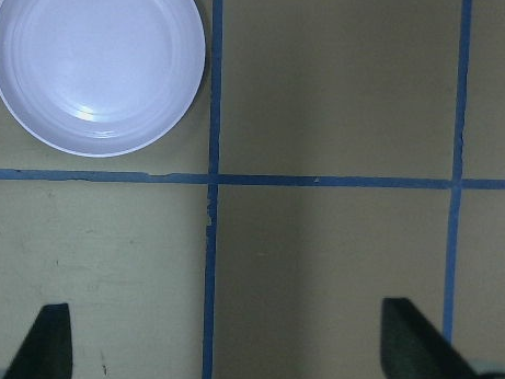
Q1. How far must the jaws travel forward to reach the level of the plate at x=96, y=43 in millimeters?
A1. 346

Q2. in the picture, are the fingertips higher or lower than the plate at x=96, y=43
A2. Lower.

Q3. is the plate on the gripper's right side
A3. No.

